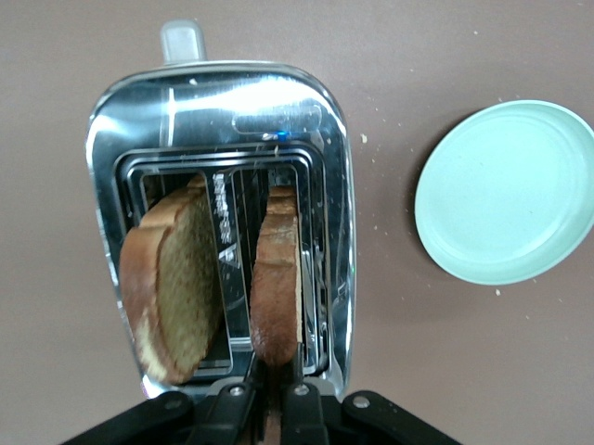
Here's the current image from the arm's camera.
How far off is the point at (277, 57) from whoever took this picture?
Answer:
34.7 cm from the camera.
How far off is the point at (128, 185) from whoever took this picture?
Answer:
20.2 cm from the camera.
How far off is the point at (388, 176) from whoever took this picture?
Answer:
38.8 cm from the camera.
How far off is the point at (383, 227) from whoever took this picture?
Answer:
40.7 cm from the camera.
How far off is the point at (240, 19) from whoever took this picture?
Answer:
33.5 cm from the camera.
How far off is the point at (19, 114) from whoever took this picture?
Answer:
35.7 cm from the camera.
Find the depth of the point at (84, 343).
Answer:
That's 44.8 cm.
